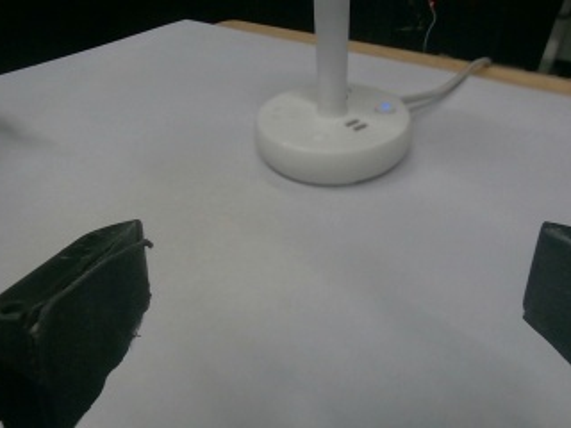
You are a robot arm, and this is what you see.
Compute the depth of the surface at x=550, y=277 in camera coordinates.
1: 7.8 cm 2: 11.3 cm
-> 1
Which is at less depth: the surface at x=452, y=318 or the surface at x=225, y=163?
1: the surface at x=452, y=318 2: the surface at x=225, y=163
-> 1
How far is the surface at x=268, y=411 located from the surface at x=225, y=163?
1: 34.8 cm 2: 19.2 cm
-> 2
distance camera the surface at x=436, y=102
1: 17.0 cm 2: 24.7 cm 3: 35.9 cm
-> 3
